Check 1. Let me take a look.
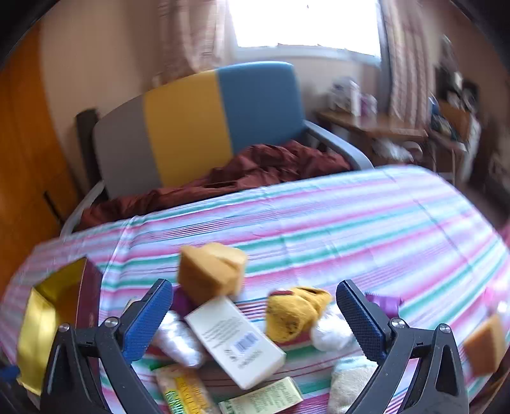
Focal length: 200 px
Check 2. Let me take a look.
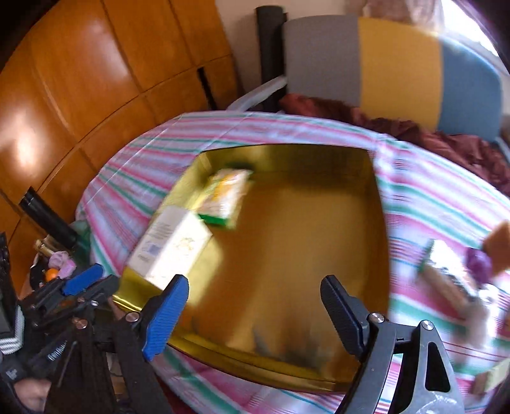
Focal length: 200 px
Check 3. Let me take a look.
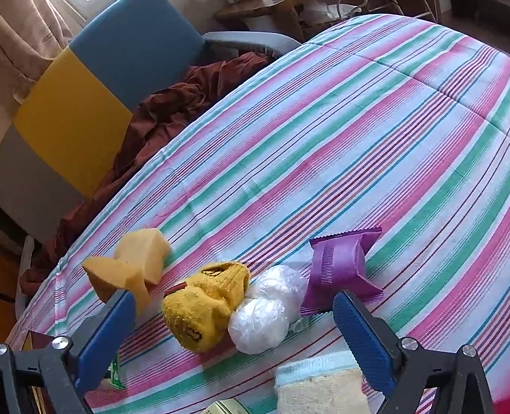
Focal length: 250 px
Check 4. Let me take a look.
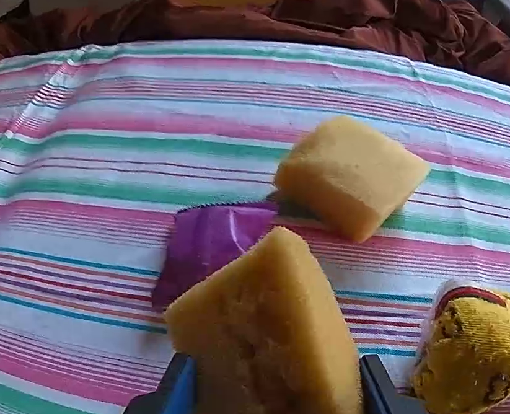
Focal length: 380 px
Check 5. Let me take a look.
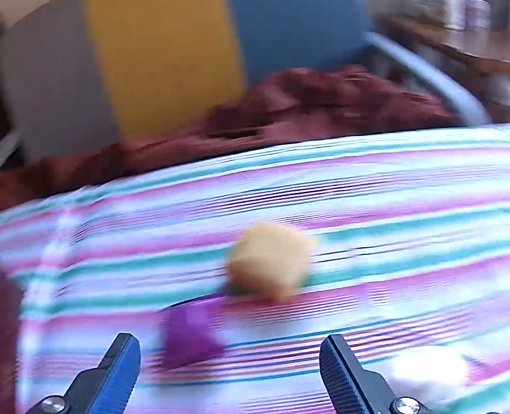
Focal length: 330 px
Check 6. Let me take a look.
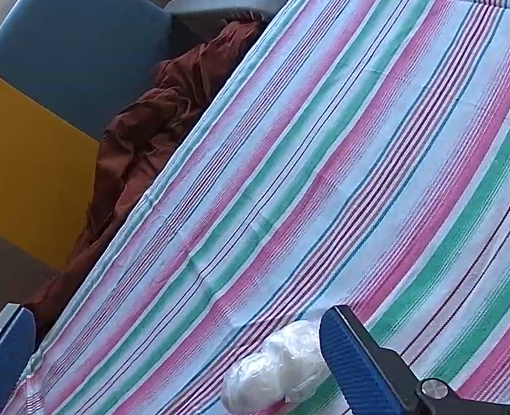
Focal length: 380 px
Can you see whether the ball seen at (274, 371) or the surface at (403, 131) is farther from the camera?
That would be the surface at (403, 131).
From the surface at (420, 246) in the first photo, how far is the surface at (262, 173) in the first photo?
roughly 45.0 centimeters
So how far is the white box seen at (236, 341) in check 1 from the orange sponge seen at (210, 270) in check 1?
Somewhere around 8.2 centimeters.
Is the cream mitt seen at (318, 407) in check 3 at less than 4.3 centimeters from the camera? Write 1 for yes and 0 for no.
0
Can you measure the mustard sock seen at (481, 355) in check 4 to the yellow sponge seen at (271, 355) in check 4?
Looks like 8.2 centimeters.
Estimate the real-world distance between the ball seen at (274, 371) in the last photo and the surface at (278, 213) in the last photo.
The distance is about 13.6 centimeters.
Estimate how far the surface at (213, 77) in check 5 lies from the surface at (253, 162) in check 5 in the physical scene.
Somewhere around 53.6 centimeters.
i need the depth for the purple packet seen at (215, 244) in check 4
16.4 centimeters or so.
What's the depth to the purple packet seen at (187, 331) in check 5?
I'd say 21.9 centimeters.
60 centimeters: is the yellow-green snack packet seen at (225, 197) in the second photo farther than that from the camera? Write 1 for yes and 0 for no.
0
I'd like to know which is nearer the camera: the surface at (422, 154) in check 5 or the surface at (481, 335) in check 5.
The surface at (481, 335) in check 5, it seems.
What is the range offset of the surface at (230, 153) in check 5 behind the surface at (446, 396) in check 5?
The surface at (230, 153) in check 5 is 27.4 centimeters farther back.
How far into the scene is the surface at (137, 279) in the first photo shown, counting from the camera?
28.4 centimeters, roughly.
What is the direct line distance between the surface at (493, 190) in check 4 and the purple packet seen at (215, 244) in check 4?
Around 20.3 centimeters.
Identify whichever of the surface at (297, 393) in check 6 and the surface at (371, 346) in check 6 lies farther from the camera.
Farther: the surface at (297, 393) in check 6
